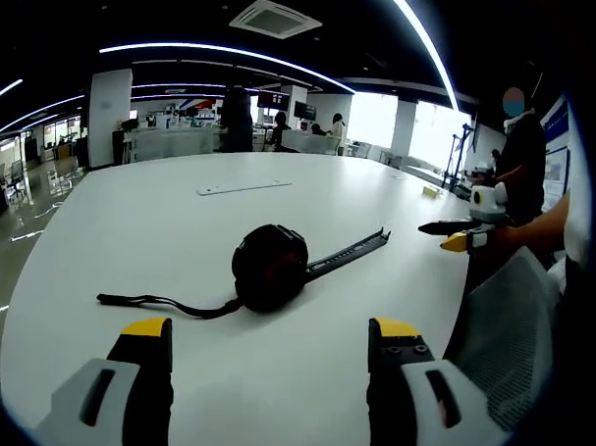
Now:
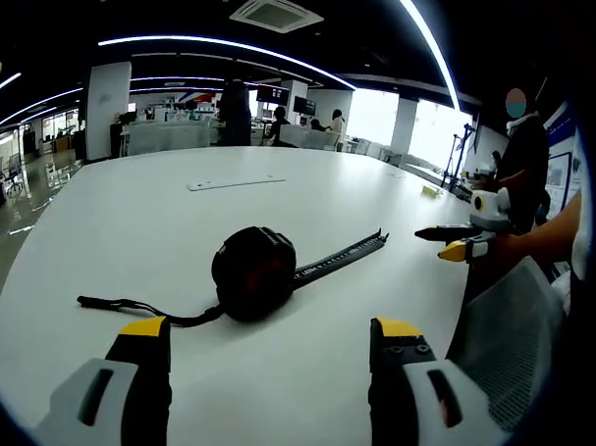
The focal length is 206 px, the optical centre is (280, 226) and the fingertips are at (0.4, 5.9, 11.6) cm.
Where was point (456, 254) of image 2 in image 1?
[457, 244]
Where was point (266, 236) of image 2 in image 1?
[282, 232]
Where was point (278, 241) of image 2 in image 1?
[293, 236]
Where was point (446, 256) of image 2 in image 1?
[448, 246]
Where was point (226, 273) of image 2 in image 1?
[245, 268]
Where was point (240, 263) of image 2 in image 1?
[258, 257]
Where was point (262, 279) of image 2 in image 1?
[279, 272]
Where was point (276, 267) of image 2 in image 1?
[291, 260]
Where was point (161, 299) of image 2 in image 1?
[182, 294]
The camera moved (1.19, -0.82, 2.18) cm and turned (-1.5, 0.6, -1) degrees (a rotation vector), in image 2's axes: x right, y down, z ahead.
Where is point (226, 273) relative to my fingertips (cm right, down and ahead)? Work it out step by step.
Match in image 1: (245, 268)
Lens distortion: too large to triangulate
Depth by eye: about 18.2 cm
Right of the camera: about -5.0 cm
Down from the camera: about 4.4 cm
From the fingertips = (right, down, depth) - fingertips = (-5.0, 4.4, 18.2) - (0.4, 5.9, 11.6) = (-5.4, -1.5, 6.6) cm
Between the fingers? no
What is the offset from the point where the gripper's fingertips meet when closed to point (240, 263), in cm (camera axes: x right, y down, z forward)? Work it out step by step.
Match in image 1: (258, 257)
Lens distortion: too large to triangulate
Depth by eye: about 17.8 cm
Right of the camera: about -3.6 cm
Down from the camera: about 3.3 cm
From the fingertips = (right, down, depth) - fingertips = (-3.6, 3.3, 17.8) - (0.4, 5.9, 11.6) = (-4.0, -2.6, 6.2) cm
Between the fingers? no
